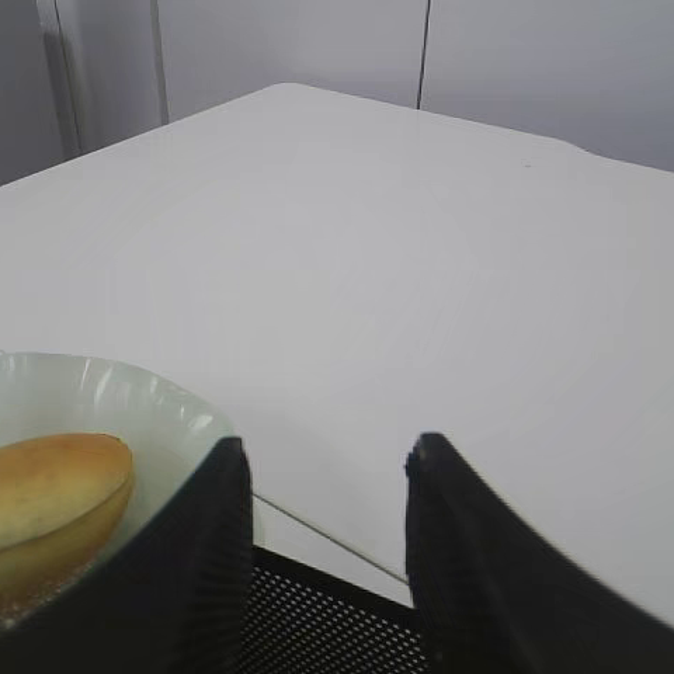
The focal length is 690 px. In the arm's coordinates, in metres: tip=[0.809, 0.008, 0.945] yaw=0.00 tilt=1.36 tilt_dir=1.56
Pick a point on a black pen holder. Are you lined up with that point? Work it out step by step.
Black pen holder: at (330, 624)
Spot straight below the gripper: below the picture
Gap right in the picture ≈ 0.006 m
Gap up in the picture ≈ 0.024 m
Picture right, in the arm's axes = (cos(yaw), sin(yaw)) = (cos(0.00), sin(0.00)) = (1.000, 0.000)
Picture up, in the arm's axes = (-sin(yaw), cos(yaw)) = (0.000, 1.000)
Move = gap right × picture right + gap up × picture up = 0.006 × (1.000, 0.000) + 0.024 × (0.000, 1.000) = (0.006, 0.024) m
New position = tip + move = (0.809, 0.008) + (0.006, 0.024) = (0.815, 0.032) m
Distance to move = √(0.006² + 0.024²) = 0.025 m
Lined up (within 0.02 m)? 0.025 ≥ 0.02, so no
